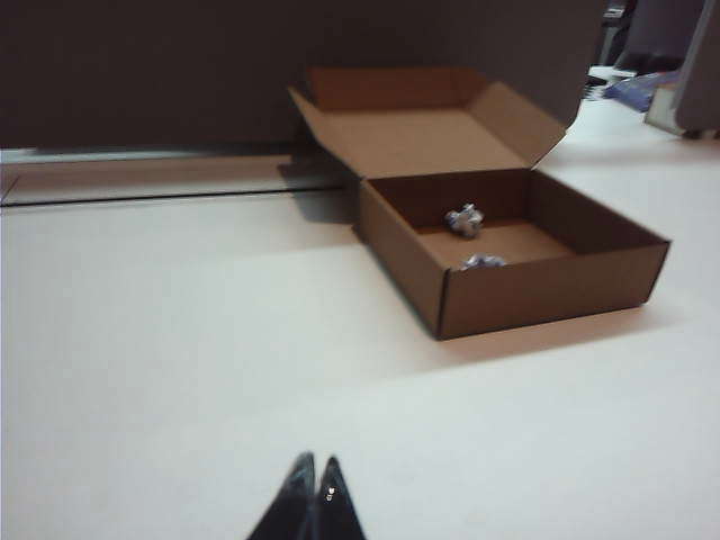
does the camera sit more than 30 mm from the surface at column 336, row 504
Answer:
Yes
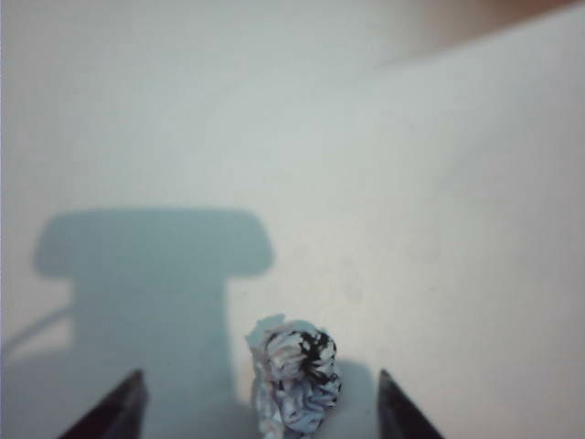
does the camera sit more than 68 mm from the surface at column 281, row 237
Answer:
Yes
